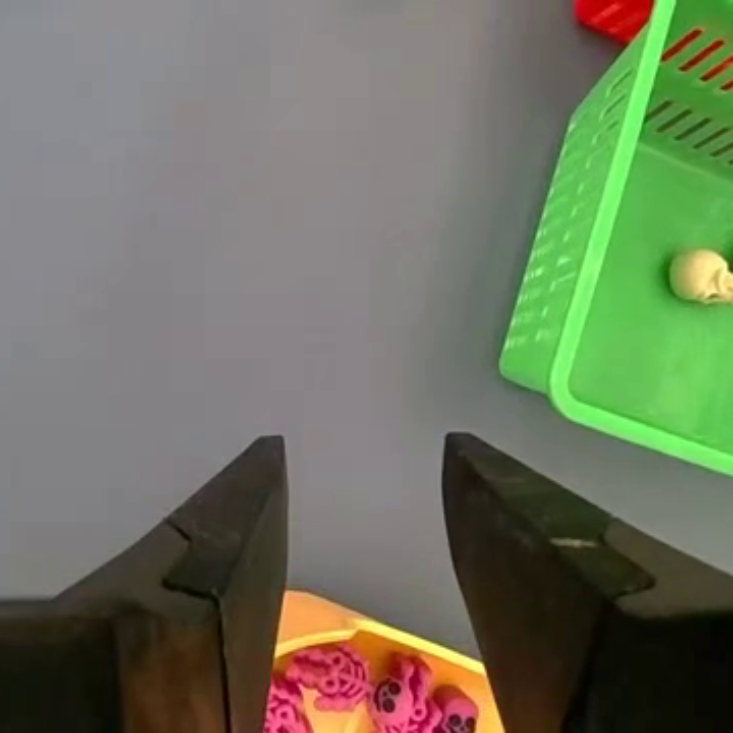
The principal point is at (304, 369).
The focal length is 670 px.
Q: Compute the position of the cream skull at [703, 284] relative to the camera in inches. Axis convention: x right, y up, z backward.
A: [4.9, 1.0, -8.0]
